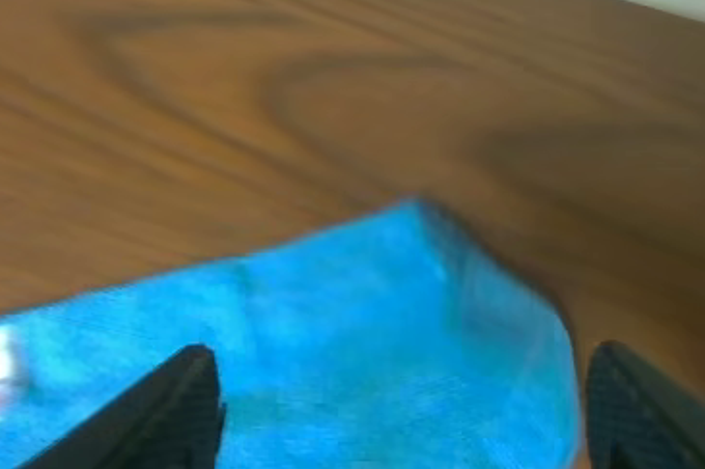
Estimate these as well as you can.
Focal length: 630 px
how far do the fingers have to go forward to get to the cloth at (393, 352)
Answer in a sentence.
It's 13.2 centimeters.

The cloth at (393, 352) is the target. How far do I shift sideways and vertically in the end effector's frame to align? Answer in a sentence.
Go 0.1 centimeters left and 10.7 centimeters down.

